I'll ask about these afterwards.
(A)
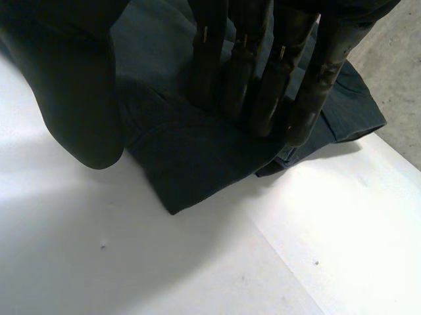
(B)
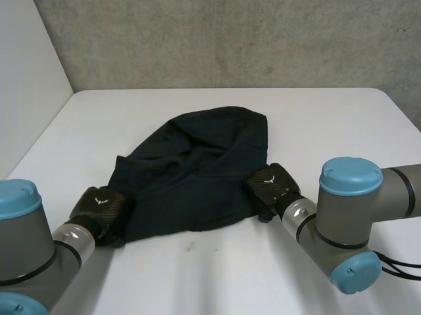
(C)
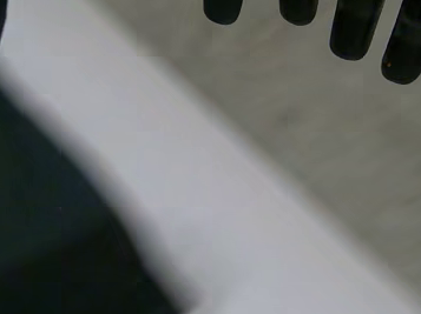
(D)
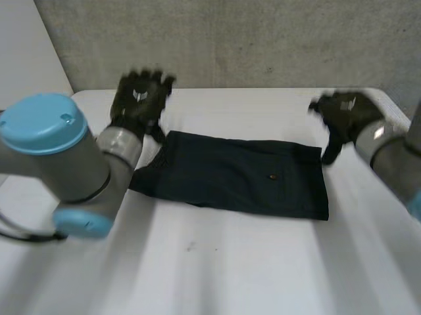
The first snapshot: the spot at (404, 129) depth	52.4 cm
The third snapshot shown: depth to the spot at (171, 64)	70.8 cm
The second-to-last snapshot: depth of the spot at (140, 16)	71.1 cm
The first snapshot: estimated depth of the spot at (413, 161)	51.9 cm
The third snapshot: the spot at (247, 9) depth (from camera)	64.7 cm
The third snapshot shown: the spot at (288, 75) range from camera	64.3 cm
